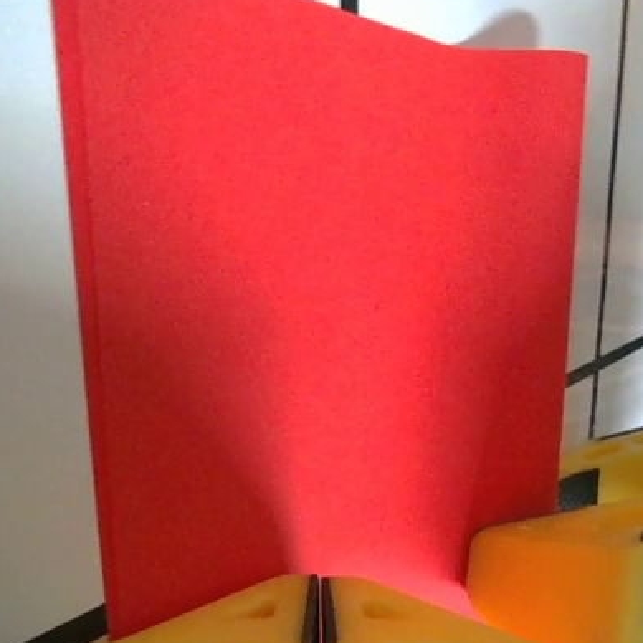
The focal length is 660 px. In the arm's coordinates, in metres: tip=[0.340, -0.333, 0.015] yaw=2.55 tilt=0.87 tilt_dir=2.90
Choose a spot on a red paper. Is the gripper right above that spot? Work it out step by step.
Red paper: at (323, 197)
Going straight down, the gripper lands at: (292, 590)
Error right in the image ≈ 0.005 m
Error up in the image ≈ 0.057 m
Image right, in the arm's axes = (cos(yaw), sin(yaw)) = (cos(2.55), sin(2.55)) = (-0.830, 0.558)
Image up, in the arm's axes = (-sin(yaw), cos(yaw)) = (-0.558, -0.830)
Move = error right × image right + error up × image up = 0.005 × (-0.830, 0.558) + 0.057 × (-0.558, -0.830) = (-0.036, -0.045) m
Target = tip + move = (0.340, -0.333) + (-0.036, -0.045) = (0.304, -0.378) m
Length of the move = √((-0.036)² + (-0.045)²) = 0.058 m
Lined up (within 0.02 m)? 0.058 ≥ 0.02, so no
